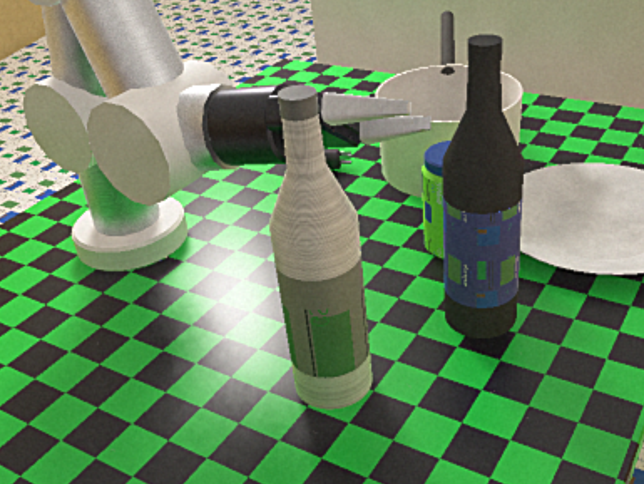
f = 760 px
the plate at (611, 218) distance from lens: 92.8 cm.
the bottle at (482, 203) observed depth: 68.8 cm.
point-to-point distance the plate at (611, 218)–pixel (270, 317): 44.1 cm.
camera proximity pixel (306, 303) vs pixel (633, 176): Pixel (306, 303).
